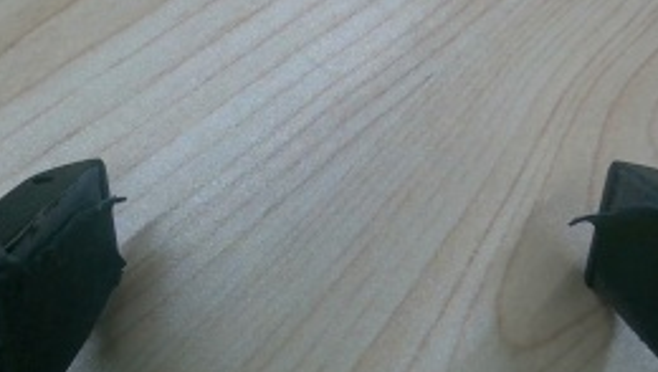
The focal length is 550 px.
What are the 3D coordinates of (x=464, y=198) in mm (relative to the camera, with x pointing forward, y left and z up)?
(109, -26, -3)

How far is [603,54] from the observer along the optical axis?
123 millimetres

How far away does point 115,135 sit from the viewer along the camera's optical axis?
0.366ft

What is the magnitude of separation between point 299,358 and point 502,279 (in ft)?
0.13

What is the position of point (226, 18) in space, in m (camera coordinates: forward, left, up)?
(0.124, 0.023, 0.038)

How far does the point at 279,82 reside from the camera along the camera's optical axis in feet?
0.39

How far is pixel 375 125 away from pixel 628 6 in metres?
0.07

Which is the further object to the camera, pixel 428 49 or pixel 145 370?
pixel 428 49

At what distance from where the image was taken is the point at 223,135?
0.11m

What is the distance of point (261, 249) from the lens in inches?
4.07

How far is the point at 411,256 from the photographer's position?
0.10 meters

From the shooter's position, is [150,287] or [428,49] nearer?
[150,287]

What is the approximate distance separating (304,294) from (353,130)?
0.117 feet

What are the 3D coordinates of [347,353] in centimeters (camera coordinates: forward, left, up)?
(9.6, -0.3, -2.9)

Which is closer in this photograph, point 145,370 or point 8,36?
point 145,370

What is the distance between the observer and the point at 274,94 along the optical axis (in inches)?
4.60

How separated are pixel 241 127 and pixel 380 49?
0.04 metres

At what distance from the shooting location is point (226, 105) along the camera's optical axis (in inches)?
4.54

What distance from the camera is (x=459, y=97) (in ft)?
0.39

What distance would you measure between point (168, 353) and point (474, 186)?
66 millimetres

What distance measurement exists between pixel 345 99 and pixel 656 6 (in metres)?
0.08
